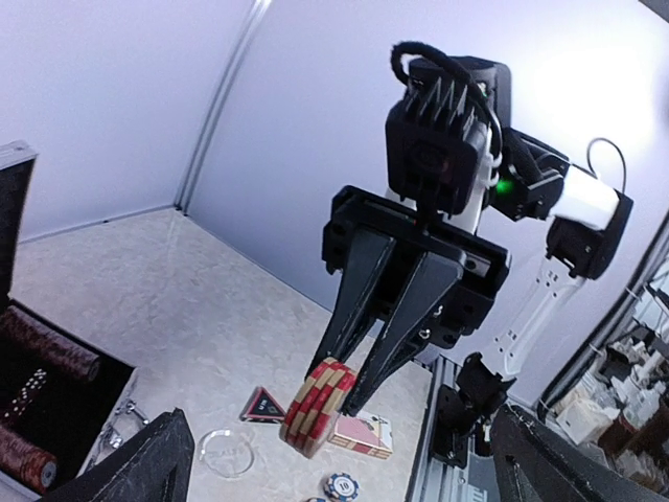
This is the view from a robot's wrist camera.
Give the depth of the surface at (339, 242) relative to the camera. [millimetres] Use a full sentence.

The estimated depth of the surface at (339, 242) from the camera is 205mm.

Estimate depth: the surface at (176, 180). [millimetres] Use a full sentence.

In this image, the depth of the surface at (176, 180) is roughly 837mm.

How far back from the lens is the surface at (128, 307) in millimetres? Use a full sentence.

Relative to the camera, the surface at (128, 307) sits at a depth of 491mm.

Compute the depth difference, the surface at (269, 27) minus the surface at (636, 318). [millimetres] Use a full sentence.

The difference in camera distance, the surface at (269, 27) minus the surface at (636, 318), is 125mm.

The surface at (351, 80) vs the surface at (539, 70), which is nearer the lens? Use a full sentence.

Of the surface at (351, 80) and the surface at (539, 70), the camera is closer to the surface at (539, 70).

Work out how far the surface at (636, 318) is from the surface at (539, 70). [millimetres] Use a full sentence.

The distance separating the surface at (636, 318) and the surface at (539, 70) is roughly 556mm.

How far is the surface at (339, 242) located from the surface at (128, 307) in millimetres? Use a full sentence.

A straight line from the surface at (339, 242) to the surface at (128, 307) would be 433mm long.

